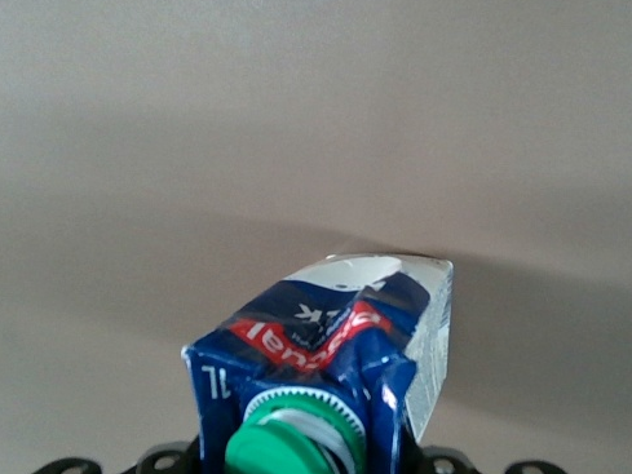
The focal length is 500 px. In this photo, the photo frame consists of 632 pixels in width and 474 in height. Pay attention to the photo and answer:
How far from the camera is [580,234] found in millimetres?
256

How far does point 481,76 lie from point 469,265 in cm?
10.2

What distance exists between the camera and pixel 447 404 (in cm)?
30.5

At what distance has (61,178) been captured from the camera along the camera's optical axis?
0.34m

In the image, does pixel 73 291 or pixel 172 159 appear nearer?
pixel 172 159

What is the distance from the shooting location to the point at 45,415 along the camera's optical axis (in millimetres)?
409

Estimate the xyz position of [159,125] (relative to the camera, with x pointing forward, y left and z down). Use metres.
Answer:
(0.311, 0.095, -0.068)

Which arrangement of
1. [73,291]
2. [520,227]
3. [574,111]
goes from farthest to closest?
1. [73,291]
2. [520,227]
3. [574,111]

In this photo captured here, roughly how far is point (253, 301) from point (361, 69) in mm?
169

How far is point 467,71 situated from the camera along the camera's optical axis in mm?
252

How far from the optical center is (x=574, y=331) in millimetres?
270

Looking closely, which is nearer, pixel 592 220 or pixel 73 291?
pixel 592 220

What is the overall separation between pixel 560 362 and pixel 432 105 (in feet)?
0.54

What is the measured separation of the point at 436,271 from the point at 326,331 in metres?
0.12

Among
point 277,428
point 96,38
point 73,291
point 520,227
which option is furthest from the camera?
point 73,291

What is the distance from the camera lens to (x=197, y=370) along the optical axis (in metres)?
0.11

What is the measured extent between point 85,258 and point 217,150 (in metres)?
0.13

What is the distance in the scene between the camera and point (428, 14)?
250 mm

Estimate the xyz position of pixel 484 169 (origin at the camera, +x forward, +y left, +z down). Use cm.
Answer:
(26.2, -9.0, -3.6)

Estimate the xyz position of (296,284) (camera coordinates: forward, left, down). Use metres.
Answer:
(0.160, 0.006, 0.015)

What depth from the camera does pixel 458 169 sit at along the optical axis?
0.27 meters

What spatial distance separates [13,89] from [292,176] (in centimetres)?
19.5

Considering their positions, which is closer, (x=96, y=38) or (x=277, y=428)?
(x=277, y=428)
